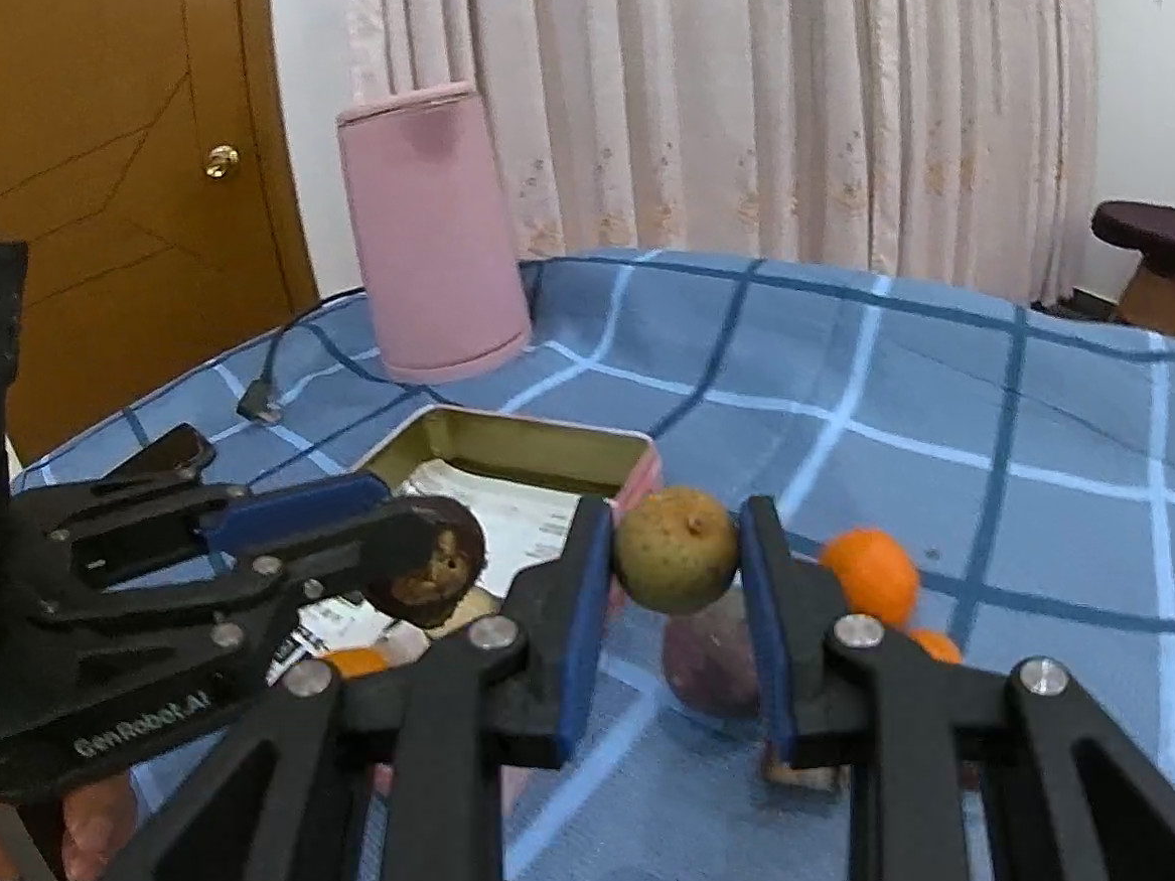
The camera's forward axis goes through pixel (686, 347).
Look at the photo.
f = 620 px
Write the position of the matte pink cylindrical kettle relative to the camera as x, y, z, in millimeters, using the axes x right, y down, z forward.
[-177, -94, 434]
